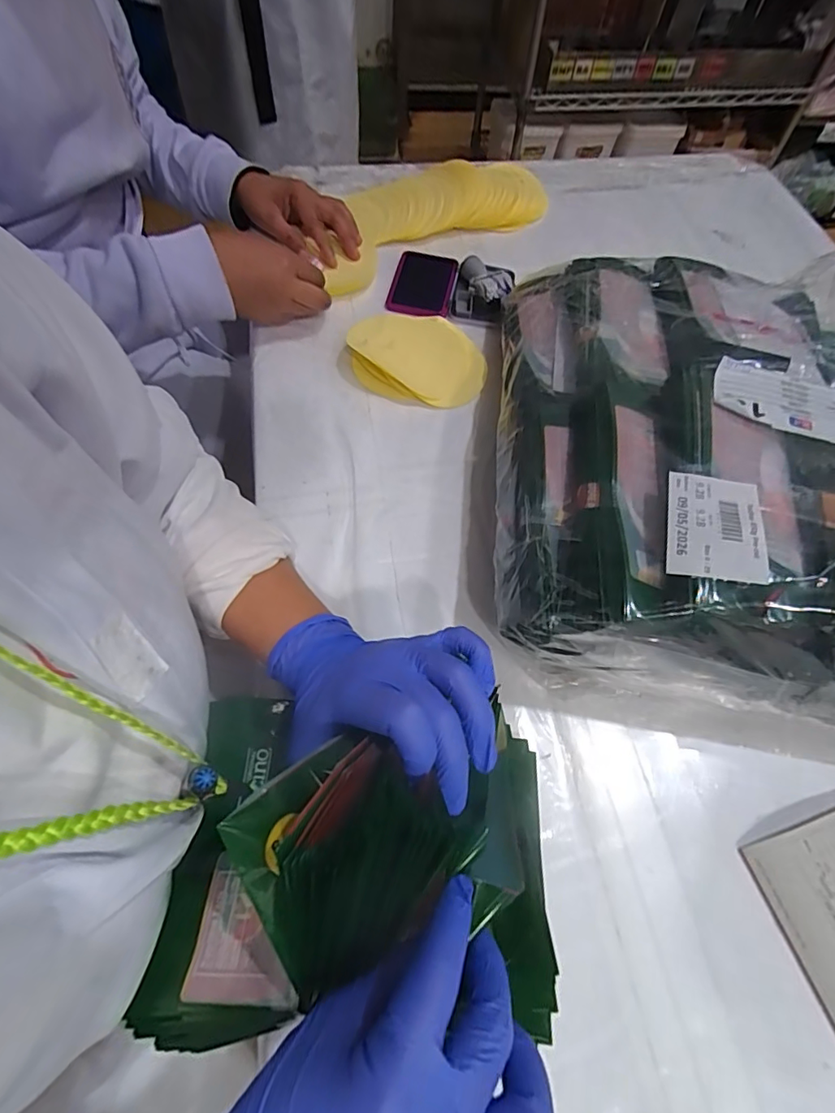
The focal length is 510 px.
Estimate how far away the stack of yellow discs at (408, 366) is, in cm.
50.6
